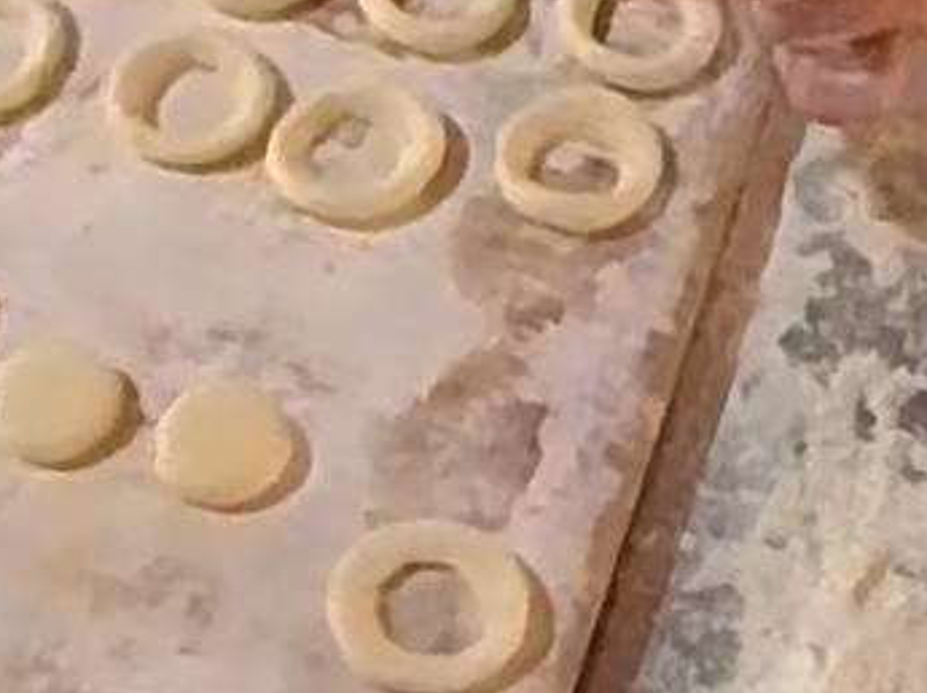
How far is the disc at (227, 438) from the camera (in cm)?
67.9
